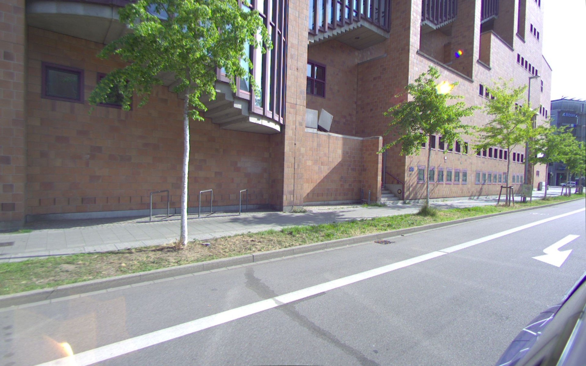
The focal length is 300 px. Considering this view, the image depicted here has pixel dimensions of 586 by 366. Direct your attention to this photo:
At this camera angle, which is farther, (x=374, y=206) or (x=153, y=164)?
(x=374, y=206)

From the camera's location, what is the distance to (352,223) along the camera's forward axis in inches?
364

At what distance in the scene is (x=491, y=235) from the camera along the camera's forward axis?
874 cm

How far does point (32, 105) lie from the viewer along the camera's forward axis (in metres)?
7.67

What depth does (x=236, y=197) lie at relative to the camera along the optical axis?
37.0 ft

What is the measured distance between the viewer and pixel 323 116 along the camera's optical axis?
14.0 metres

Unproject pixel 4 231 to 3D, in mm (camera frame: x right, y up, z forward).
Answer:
(-6206, -1100, 6598)

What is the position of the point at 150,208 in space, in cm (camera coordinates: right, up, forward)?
(-395, -80, 865)

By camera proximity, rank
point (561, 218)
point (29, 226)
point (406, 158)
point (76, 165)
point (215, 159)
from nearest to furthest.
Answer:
point (29, 226) < point (76, 165) < point (215, 159) < point (561, 218) < point (406, 158)

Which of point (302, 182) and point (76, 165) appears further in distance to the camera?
point (302, 182)

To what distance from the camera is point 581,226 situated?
34.1 feet

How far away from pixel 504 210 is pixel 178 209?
15.4 m

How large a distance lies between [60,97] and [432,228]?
11543 mm

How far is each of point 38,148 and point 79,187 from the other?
1306 millimetres

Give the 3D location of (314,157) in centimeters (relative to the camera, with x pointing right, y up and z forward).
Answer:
(115, 95, 1370)

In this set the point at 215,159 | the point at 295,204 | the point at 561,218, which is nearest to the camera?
the point at 215,159

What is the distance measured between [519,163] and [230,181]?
29.6 m

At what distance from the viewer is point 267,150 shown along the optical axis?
12140 millimetres

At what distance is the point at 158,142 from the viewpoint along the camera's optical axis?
9584mm

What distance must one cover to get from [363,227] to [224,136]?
5717 millimetres

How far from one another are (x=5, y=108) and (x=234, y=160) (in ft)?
20.6

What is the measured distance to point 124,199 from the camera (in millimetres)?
9031
